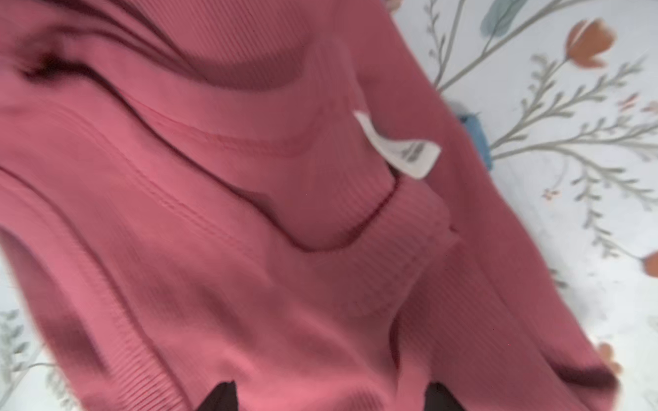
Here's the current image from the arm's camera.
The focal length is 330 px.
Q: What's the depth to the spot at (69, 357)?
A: Roughly 13.5 cm from the viewpoint.
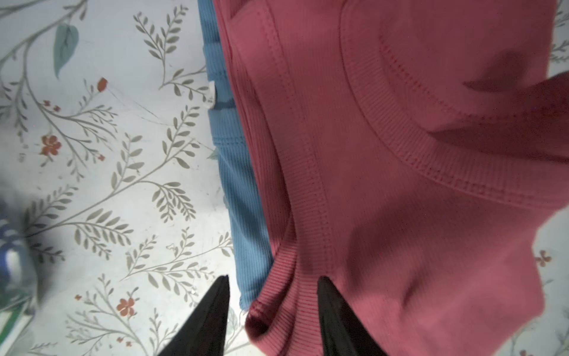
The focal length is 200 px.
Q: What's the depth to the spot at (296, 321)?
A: Roughly 10.3 cm from the viewpoint.
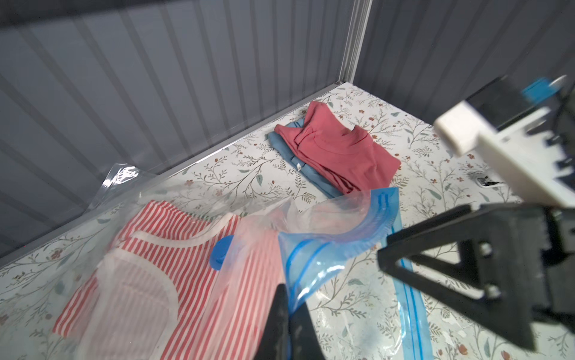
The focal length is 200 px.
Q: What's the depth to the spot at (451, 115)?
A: Roughly 14.0 cm from the viewpoint.
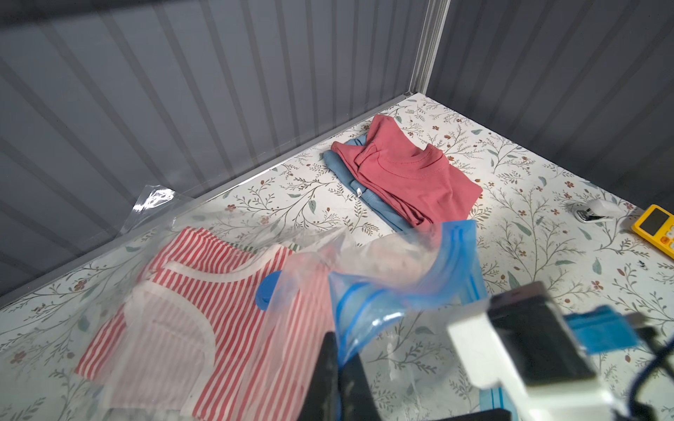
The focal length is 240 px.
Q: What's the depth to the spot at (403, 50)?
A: Roughly 61.2 cm from the viewpoint.
